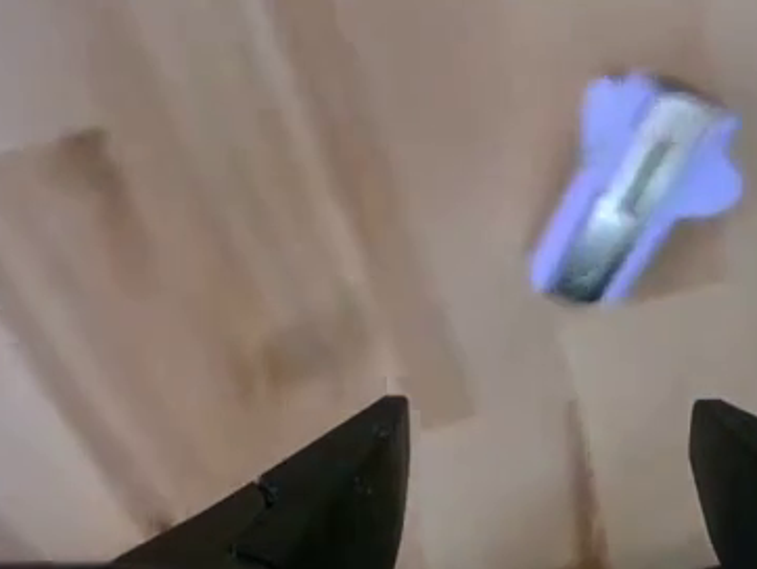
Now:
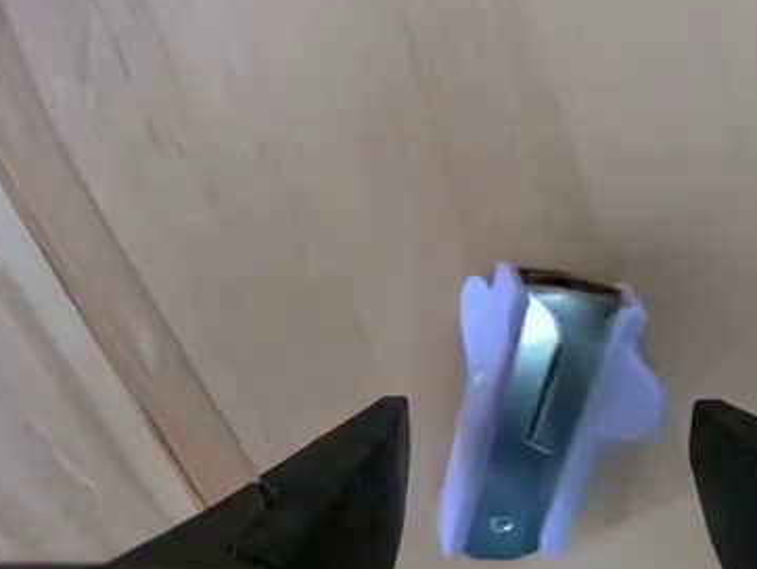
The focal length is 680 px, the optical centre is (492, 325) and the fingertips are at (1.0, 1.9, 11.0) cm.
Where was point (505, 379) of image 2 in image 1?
[616, 159]
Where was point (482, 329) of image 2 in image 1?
[604, 118]
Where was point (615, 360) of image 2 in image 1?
[705, 158]
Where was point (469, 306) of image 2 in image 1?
[595, 102]
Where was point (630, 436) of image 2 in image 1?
[705, 216]
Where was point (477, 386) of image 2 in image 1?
[588, 164]
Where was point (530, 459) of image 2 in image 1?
[617, 226]
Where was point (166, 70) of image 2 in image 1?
out of view
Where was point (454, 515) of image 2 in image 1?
[546, 262]
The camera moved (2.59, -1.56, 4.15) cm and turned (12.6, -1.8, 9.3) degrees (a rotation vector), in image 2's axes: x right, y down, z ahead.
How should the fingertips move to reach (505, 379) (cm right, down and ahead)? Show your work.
Match in image 1: (616, 159)
Lens distortion: small
With the camera's turn undone = (616, 159) rotated by (-12.6, 1.8, -9.3) degrees = (618, 292)
Shift in x = 618 - 505 = 113 px
Pixels from centre = 618 - 492 = 126 px
Depth = (focal length * move right - pixels from centre * move ahead) / shift = (680 * 2.59 - 126 * 4.15) / 113 = (1761.2 - 522.9) / 113 = 1238.3 / 113 = 11.0 cm
Right of the camera = (x - centre x) * depth / focal length = (505 - 492) * 11.0 / 680 = 0.2 cm
Down from the camera = (y - centre y) * depth / focal length = (379 - 325) * 11.0 / 680 = 0.9 cm
Offset = (right, down, depth) - fingertips = (0.2, 0.9, 11.0) - (1.0, 1.9, 11.0) = (-0.8, -1.0, 0.0) cm
Between the fingers? yes
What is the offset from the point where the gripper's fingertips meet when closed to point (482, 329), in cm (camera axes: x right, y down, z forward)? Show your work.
Match in image 1: (604, 118)
Lens distortion: small
With the camera's turn undone = (604, 118) rotated by (-12.6, 1.8, -9.3) degrees = (599, 256)
Shift in x = 599 - 482 = 117 px
Pixels from centre = 599 - 492 = 107 px
Depth = (focal length * move right - pixels from centre * move ahead) / shift = (680 * 2.59 - 107 * 4.15) / 117 = (1761.2 - 444.05) / 117 = 1317.15 / 117 = 11.3 cm
Right of the camera = (x - centre x) * depth / focal length = (482 - 492) * 11.3 / 680 = -0.2 cm
Down from the camera = (y - centre y) * depth / focal length = (329 - 325) * 11.3 / 680 = 0.1 cm
Offset = (right, down, depth) - fingertips = (-0.2, 0.1, 11.3) - (1.0, 1.9, 11.0) = (-1.2, -1.8, 0.3) cm
Between the fingers? maybe
